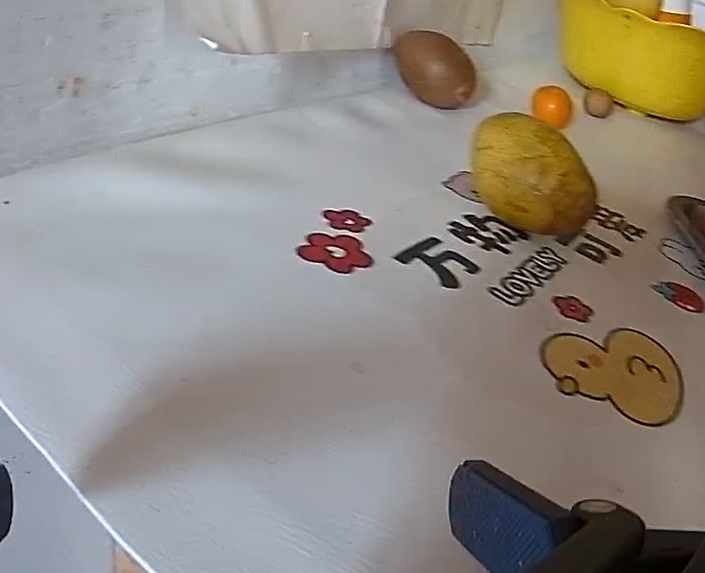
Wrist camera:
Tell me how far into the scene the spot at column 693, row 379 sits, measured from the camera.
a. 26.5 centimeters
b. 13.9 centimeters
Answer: a
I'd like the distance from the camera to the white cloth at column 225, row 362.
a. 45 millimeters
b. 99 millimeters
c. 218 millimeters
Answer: c
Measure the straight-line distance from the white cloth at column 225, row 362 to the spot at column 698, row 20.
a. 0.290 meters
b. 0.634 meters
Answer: b
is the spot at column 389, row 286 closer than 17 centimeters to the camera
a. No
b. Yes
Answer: a
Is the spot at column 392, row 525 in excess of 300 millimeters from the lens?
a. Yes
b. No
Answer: b
